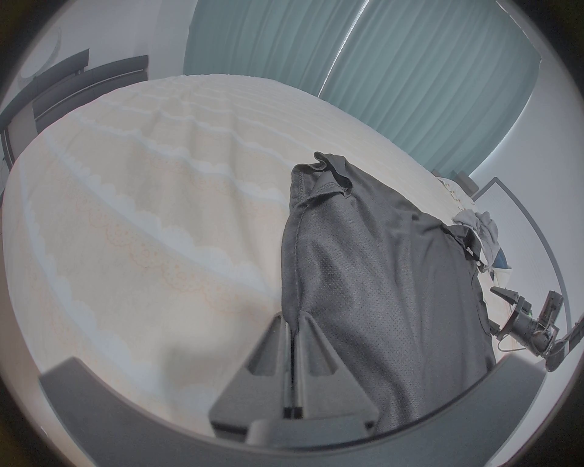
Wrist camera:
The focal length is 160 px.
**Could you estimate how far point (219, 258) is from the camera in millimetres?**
90mm

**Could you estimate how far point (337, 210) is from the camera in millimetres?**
130mm

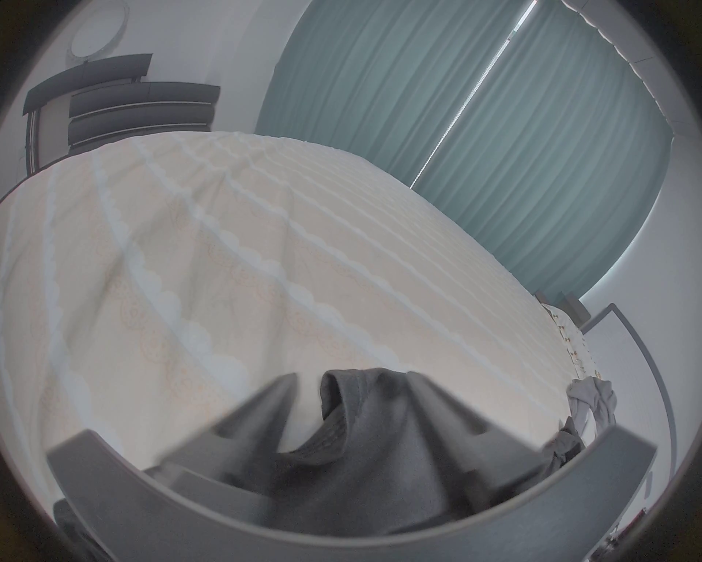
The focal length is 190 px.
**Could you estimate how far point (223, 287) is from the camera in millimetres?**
114mm

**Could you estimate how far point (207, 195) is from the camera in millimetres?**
166mm

